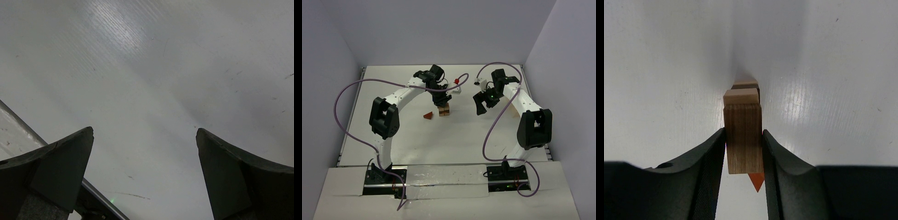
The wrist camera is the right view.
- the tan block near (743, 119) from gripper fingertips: 1.3 cm
